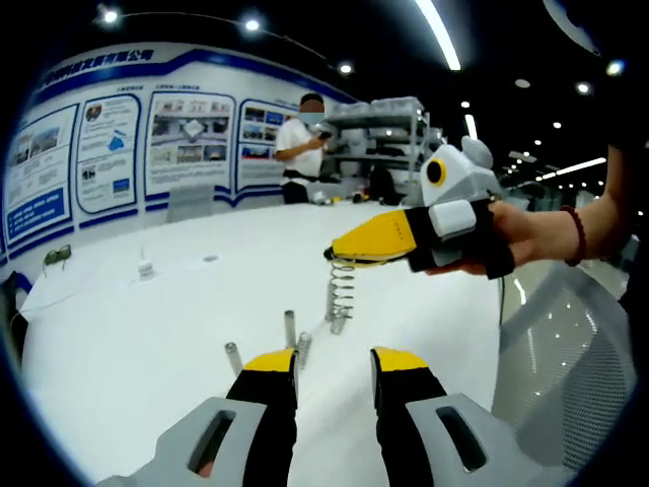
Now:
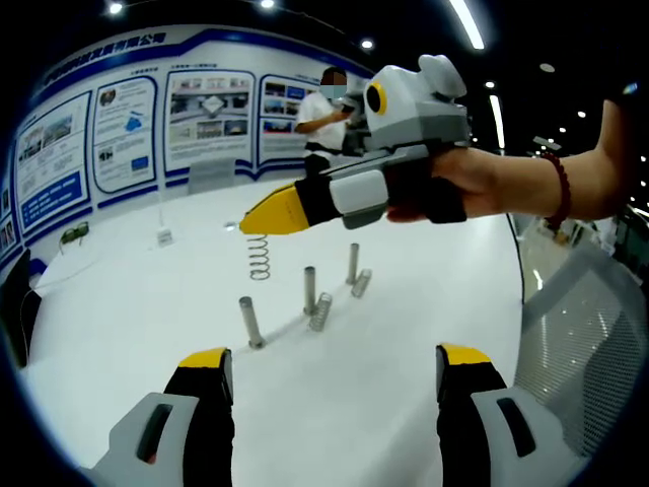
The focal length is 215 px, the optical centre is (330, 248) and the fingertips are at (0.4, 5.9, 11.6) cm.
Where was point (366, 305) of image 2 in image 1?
[346, 340]
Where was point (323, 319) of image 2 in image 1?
[304, 358]
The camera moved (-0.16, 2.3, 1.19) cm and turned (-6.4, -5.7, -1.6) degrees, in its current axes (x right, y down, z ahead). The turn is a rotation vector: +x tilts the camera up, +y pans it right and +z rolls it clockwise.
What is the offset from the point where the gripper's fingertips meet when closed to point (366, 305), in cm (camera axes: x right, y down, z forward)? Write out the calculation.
Match in image 1: (346, 340)
Lens distortion: too large to triangulate
Depth ~ 25.7 cm
Right of the camera ~ 4.5 cm
Down from the camera ~ 7.1 cm
Offset = (right, down, depth) - fingertips = (4.5, 7.1, 25.7) - (0.4, 5.9, 11.6) = (4.1, 1.2, 14.1) cm
Would closing now pinch that exact spot? no
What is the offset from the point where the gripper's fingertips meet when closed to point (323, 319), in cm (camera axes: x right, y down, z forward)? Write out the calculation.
Match in image 1: (304, 358)
Lens distortion: too large to triangulate
Depth ~ 22.6 cm
Right of the camera ~ -0.7 cm
Down from the camera ~ 7.8 cm
Offset = (right, down, depth) - fingertips = (-0.7, 7.8, 22.6) - (0.4, 5.9, 11.6) = (-1.1, 1.9, 11.0) cm
Would closing now pinch that exact spot? no
